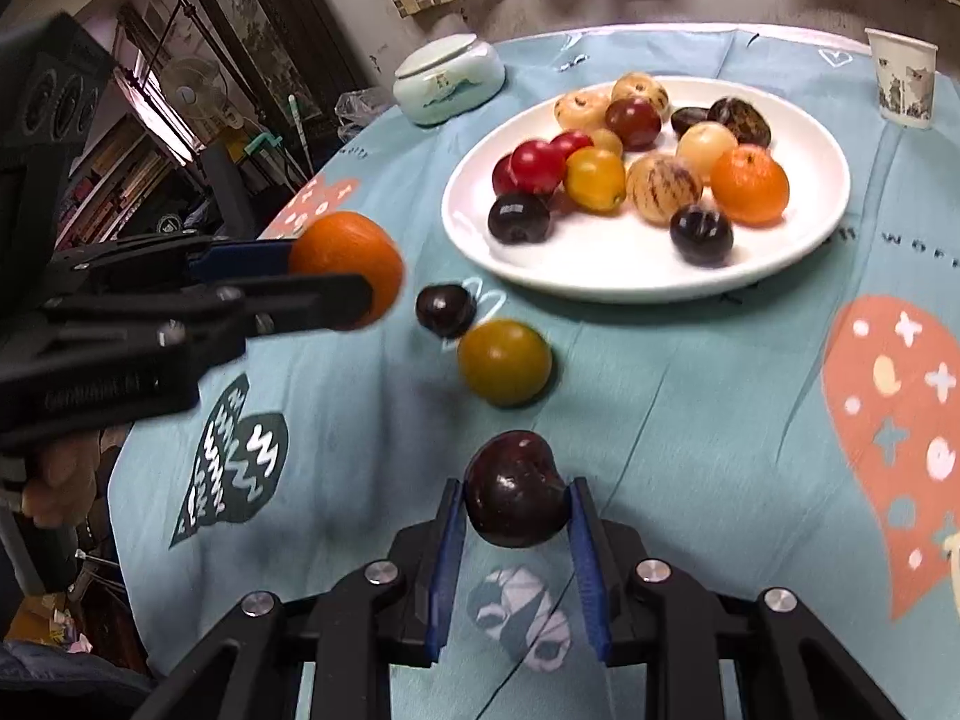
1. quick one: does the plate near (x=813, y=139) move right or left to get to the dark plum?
left
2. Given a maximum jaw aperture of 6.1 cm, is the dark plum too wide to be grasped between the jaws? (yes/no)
no
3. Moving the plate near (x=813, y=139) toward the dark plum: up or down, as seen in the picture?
down
